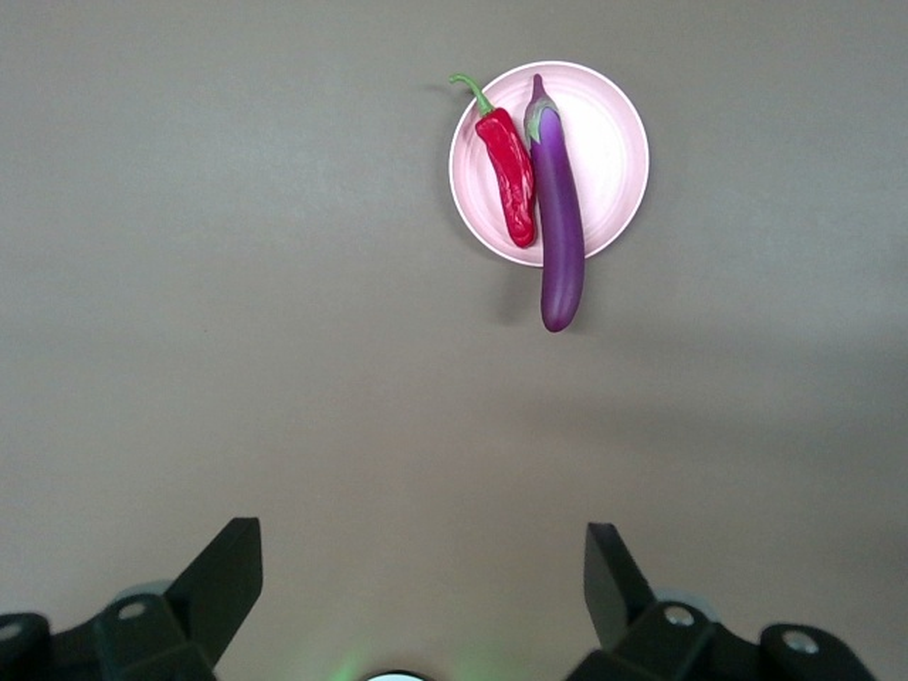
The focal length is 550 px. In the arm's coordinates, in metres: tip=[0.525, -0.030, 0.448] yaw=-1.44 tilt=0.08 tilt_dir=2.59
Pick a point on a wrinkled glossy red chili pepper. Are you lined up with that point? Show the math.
Wrinkled glossy red chili pepper: pixel (508, 156)
Spot straight below the gripper: (469, 342)
Offset right in the picture ≈ 0.043 m
Offset up in the picture ≈ 0.188 m
Picture right, in the arm's axes = (cos(yaw), sin(yaw)) = (cos(-1.44), sin(-1.44)) = (0.130, -0.991)
Picture up, in the arm's axes = (-sin(yaw), cos(yaw)) = (0.991, 0.130)
Move = offset right × picture right + offset up × picture up = 0.043 × (0.130, -0.991) + 0.188 × (0.991, 0.130) = (0.192, -0.018) m
Goal = tip + move = (0.525, -0.030) + (0.192, -0.018) = (0.717, -0.048) m
Length of the move = √(0.192² + (-0.018)²) = 0.193 m
Lined up (within 0.02 m)? 0.193 ≥ 0.02, so no
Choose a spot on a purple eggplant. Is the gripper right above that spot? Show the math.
Purple eggplant: pixel (556, 190)
Spot straight below the gripper: (469, 342)
Offset right in the picture ≈ 0.088 m
Offset up in the picture ≈ 0.154 m
Picture right, in the arm's axes = (cos(yaw), sin(yaw)) = (cos(-1.44), sin(-1.44)) = (0.130, -0.991)
Picture up, in the arm's axes = (-sin(yaw), cos(yaw)) = (0.991, 0.130)
Move = offset right × picture right + offset up × picture up = 0.088 × (0.130, -0.991) + 0.154 × (0.991, 0.130) = (0.164, -0.067) m
Goal = tip + move = (0.525, -0.030) + (0.164, -0.067) = (0.689, -0.097) m
Length of the move = √(0.164² + (-0.067)²) = 0.177 m
Lined up (within 0.02 m)? 0.177 ≥ 0.02, so no
